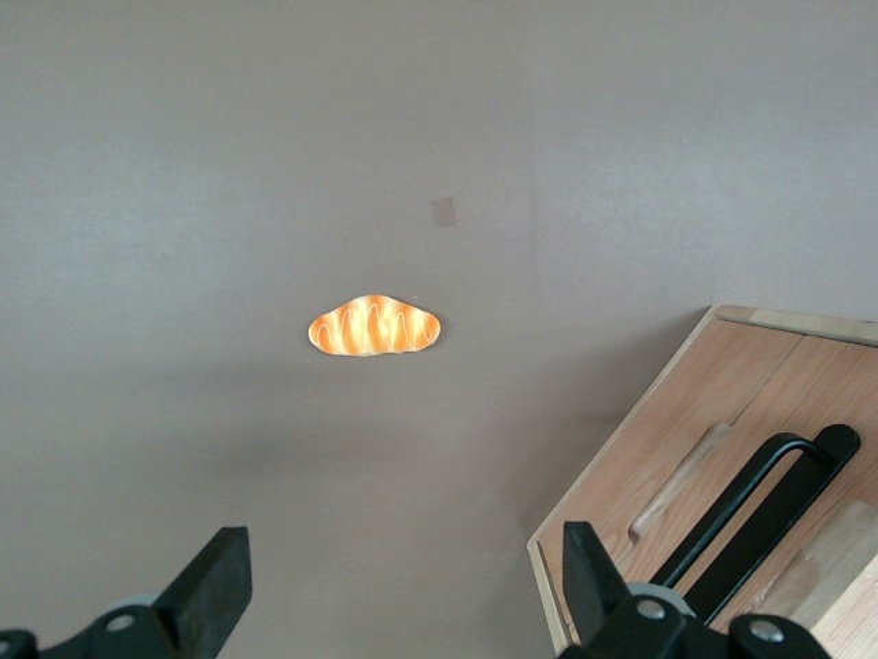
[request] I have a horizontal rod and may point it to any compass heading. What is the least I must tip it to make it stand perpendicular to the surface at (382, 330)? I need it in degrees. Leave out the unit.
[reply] 89
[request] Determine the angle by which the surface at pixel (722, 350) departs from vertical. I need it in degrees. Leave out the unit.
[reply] 1
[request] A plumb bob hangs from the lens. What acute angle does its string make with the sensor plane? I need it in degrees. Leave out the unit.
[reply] 84
